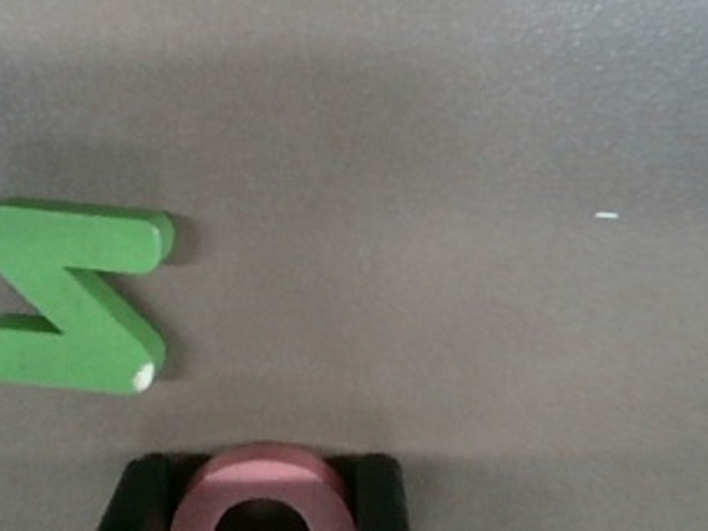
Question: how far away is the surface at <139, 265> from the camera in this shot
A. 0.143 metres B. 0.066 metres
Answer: A

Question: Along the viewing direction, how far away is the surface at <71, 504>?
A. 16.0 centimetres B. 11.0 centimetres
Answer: A

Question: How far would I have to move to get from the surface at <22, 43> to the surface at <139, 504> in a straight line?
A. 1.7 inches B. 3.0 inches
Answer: B

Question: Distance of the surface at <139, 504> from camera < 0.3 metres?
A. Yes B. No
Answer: A

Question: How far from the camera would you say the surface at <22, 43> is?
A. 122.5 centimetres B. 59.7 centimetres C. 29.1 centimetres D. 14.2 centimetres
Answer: D

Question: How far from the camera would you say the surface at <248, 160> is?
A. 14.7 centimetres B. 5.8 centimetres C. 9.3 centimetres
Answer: A

